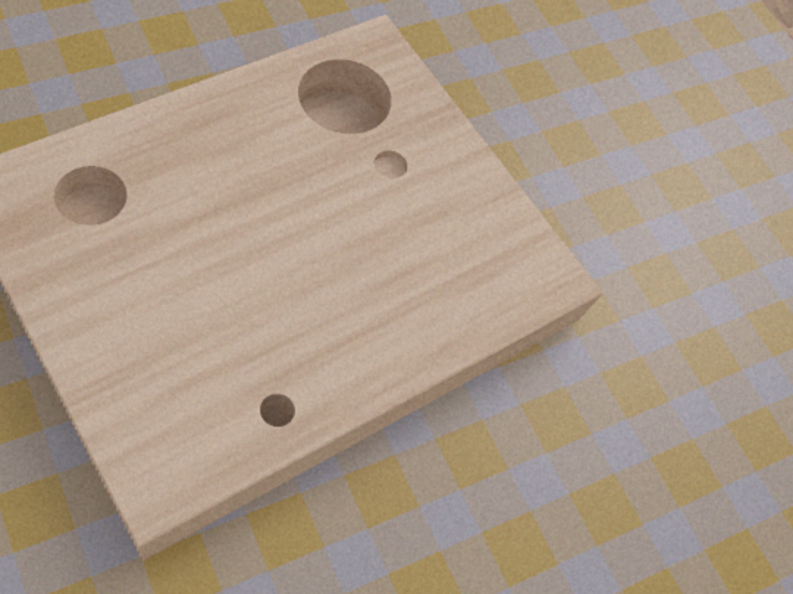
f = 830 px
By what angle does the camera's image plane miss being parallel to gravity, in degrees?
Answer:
59 degrees.
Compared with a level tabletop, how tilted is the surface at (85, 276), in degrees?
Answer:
0 degrees.
